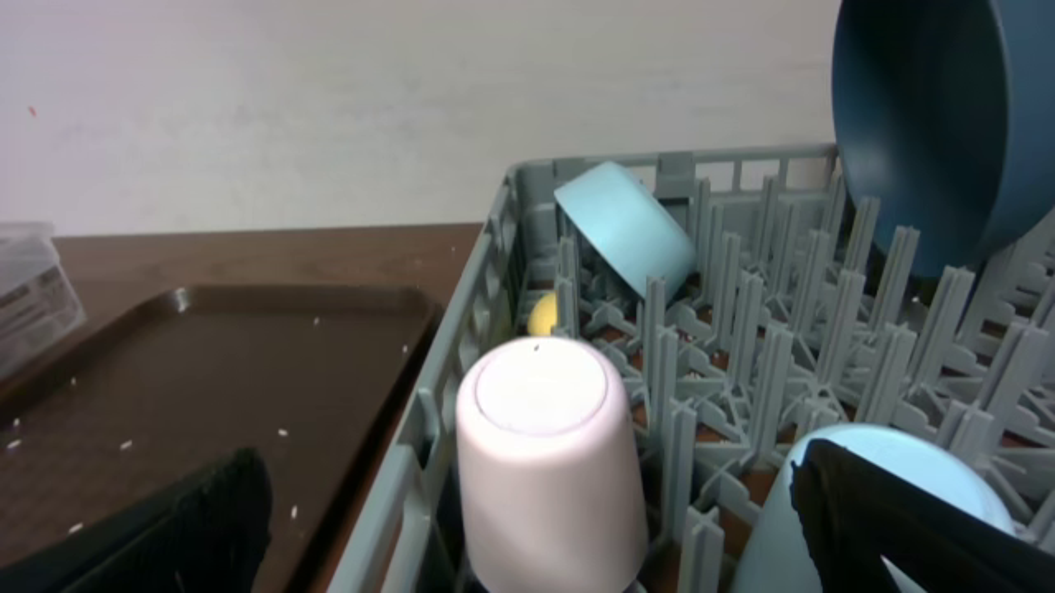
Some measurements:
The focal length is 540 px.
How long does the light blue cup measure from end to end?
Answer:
about 10.0 cm
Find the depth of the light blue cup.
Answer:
about 34.6 cm
